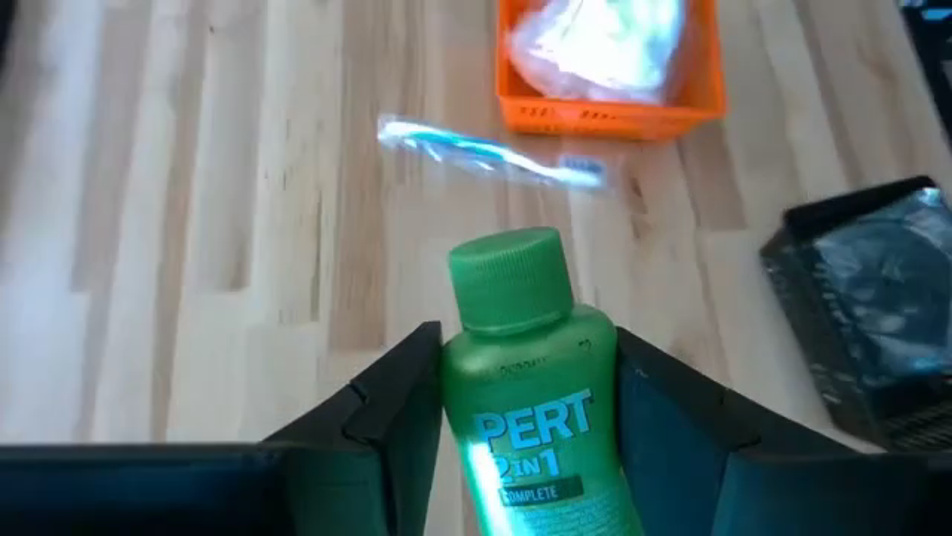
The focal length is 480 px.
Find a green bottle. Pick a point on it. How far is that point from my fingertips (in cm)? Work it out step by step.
Where the fingertips would meet: at (523, 356), depth ≈ 11.0 cm
Green bottle: at (524, 390), depth ≈ 8.8 cm
Forward = object depth − fingertip depth = 8.8 − 11.0 = -2.2 cm
Right of the fingertips ≈ -0.2 cm
Down from the fingertips ≈ 0.3 cm
Distance = √(forward² + right² + down²) = √((-2.2)² + (-0.2)² + 0.3²) = 2.2 cm
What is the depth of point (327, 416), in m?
0.065
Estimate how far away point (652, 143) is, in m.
0.365
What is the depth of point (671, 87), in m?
0.322
